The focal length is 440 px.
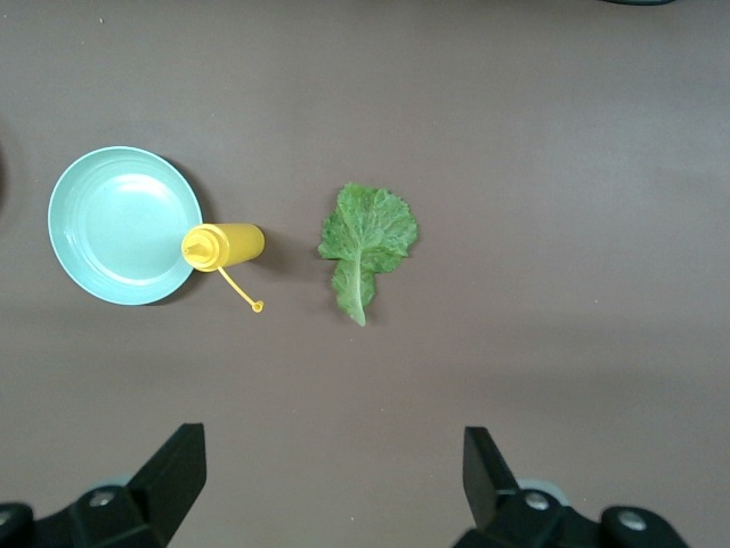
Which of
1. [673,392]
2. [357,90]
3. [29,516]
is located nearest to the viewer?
[29,516]

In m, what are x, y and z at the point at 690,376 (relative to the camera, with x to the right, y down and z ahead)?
(0.428, 0.133, 0.581)

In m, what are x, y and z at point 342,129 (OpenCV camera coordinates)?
(-0.032, -0.183, 0.551)

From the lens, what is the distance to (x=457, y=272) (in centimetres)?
57.1

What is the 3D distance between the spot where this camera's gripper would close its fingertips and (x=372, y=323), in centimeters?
42.1

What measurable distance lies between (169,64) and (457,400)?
1.870 feet

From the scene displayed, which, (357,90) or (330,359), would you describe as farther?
(330,359)

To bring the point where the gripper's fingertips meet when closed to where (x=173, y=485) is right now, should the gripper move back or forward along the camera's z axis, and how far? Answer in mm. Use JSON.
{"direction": "back", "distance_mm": 38}

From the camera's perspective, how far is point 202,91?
550 millimetres

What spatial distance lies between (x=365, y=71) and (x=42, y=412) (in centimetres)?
64.0

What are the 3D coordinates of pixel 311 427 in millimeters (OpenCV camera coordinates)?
(-77, 209, 607)

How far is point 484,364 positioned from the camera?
0.59m

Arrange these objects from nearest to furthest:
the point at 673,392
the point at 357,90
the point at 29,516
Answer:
the point at 29,516
the point at 357,90
the point at 673,392

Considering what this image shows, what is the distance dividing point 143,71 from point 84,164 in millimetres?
138

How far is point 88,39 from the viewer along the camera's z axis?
545 mm

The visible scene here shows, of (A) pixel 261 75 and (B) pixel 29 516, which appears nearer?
(B) pixel 29 516

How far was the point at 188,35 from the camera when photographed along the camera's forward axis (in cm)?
54.1

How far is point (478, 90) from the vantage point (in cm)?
54.0

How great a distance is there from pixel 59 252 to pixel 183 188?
18.1cm

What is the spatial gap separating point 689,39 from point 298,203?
0.51 metres

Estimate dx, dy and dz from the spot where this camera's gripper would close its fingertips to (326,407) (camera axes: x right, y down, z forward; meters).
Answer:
(-0.045, 0.119, 0.438)

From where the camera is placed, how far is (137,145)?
561 millimetres

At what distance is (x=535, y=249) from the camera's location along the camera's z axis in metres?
0.56

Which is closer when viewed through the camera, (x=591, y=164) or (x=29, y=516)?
(x=29, y=516)

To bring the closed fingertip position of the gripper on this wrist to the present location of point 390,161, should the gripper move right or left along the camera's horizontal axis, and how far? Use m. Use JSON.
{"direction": "right", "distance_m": 0.039}

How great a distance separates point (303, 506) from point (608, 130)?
64.4cm

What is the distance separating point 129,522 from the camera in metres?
0.10
